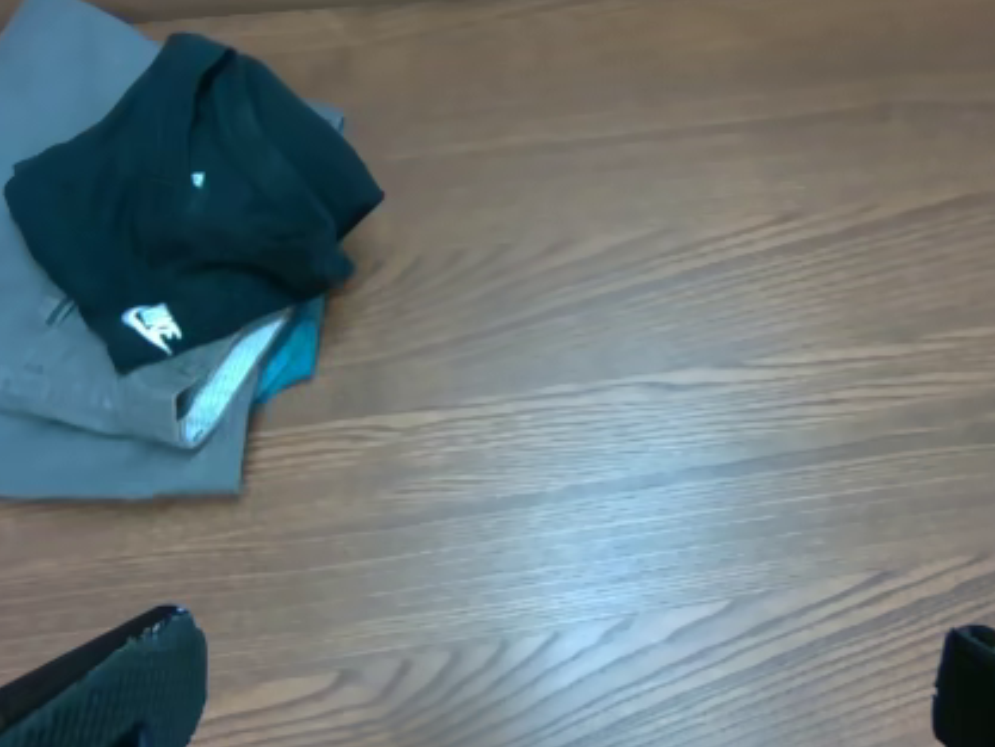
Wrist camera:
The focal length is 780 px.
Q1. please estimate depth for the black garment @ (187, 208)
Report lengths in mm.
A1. 458

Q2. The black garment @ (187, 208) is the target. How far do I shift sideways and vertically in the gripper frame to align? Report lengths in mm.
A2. 231 to the left, then 40 down

